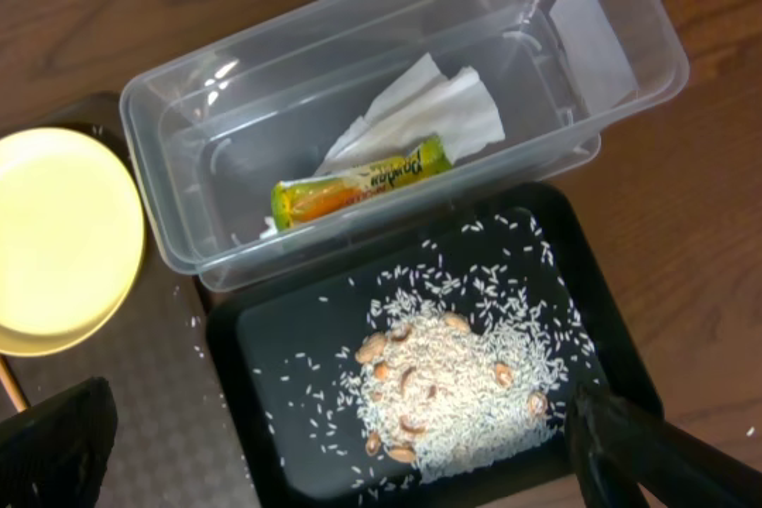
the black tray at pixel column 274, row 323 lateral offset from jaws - left by 0.048 m
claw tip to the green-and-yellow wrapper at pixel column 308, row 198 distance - 0.246 m
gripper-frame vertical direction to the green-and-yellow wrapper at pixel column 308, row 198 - down
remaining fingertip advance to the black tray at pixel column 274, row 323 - 0.229 m
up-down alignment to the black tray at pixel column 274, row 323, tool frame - down by 0.127 m
